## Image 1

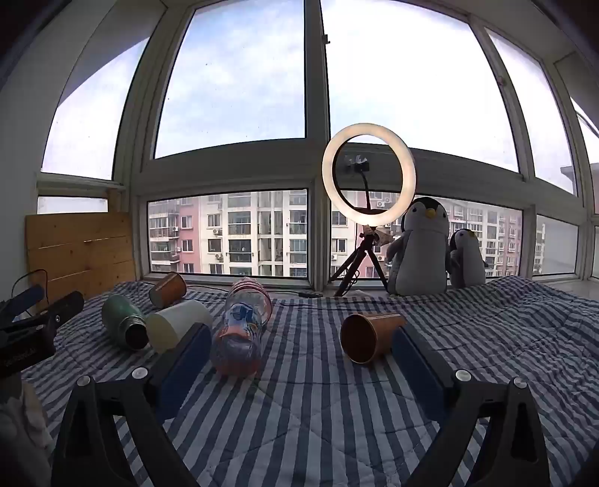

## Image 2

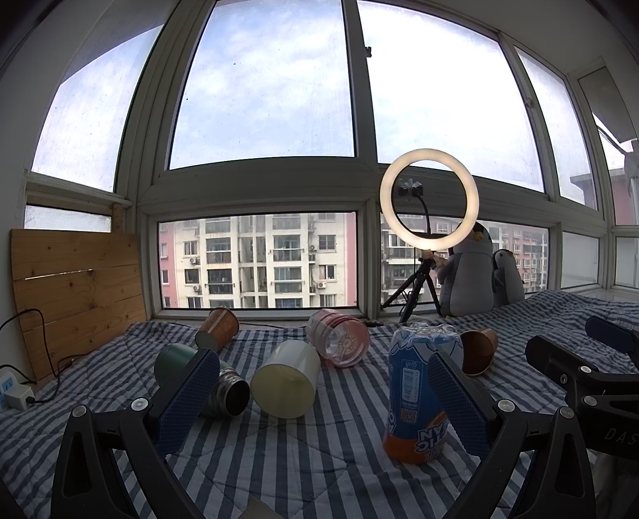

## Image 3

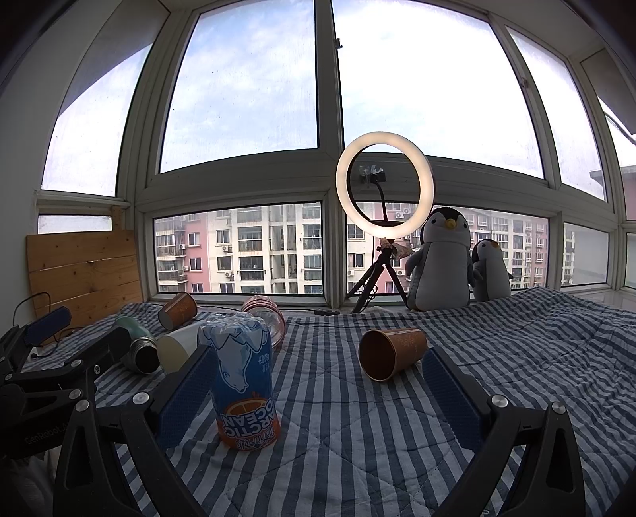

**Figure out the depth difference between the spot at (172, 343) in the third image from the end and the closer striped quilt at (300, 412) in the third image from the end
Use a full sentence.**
Seen from the camera, the spot at (172, 343) in the third image from the end lies further off than the striped quilt at (300, 412) in the third image from the end by about 0.070m.

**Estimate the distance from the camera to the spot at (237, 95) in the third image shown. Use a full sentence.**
The camera depth at the spot at (237, 95) in the third image shown is 0.656m.

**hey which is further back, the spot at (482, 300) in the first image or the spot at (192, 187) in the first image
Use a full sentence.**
Of the spot at (482, 300) in the first image and the spot at (192, 187) in the first image, the one farther from the camera is the spot at (192, 187) in the first image.

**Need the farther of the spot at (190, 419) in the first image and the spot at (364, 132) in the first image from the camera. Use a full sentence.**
Of the two, the spot at (190, 419) in the first image and the spot at (364, 132) in the first image, the farther is the spot at (364, 132) in the first image.

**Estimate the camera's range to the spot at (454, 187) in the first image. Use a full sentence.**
The camera depth at the spot at (454, 187) in the first image is 0.629m.

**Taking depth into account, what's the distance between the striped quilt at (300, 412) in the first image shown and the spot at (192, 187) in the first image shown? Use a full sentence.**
The vector from the striped quilt at (300, 412) in the first image shown to the spot at (192, 187) in the first image shown has a length of 0.745m.

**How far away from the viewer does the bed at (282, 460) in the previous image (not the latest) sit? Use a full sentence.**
The camera depth at the bed at (282, 460) in the previous image (not the latest) is 0.184m.

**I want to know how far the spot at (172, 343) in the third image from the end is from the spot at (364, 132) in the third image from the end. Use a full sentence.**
As the crow flies, the spot at (172, 343) in the third image from the end to the spot at (364, 132) in the third image from the end is 0.569m.

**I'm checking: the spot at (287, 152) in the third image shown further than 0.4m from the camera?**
yes

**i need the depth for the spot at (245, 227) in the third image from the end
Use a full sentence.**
The spot at (245, 227) in the third image from the end is at a depth of 0.772m.

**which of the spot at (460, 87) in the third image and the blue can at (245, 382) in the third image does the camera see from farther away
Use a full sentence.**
Between the spot at (460, 87) in the third image and the blue can at (245, 382) in the third image, the one lying at greater depth is the spot at (460, 87) in the third image.

